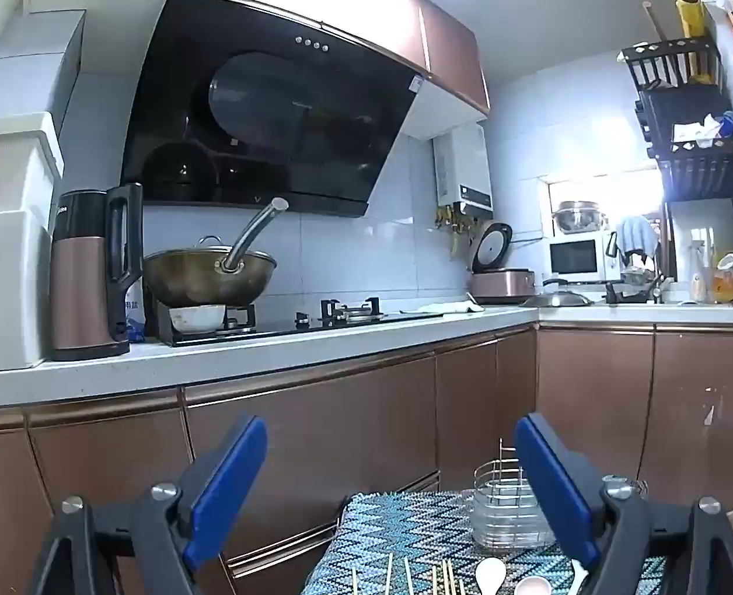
What's the camera depth reading for the point at (293,300)? Roughly is fine.
Roughly 123 centimetres.

Estimate the distance from the camera to the point at (501,34). Roughly is fine.
Roughly 138 centimetres.

I need to know which is nearer the camera, the point at (204,397) or the point at (180,342).
The point at (204,397).

Identify the one closer to the camera: the point at (210,327) or the point at (146,473).
The point at (146,473).

Between the point at (210,327) and the point at (180,342), how far is it? Roughly is fine.
Roughly 7 centimetres.

camera to the point at (272,487) distance pls
Roughly is fine.
Roughly 54 centimetres.

Can you estimate how far the point at (272,487) is from the point at (146,473)? Roughly is fine.
Roughly 22 centimetres.

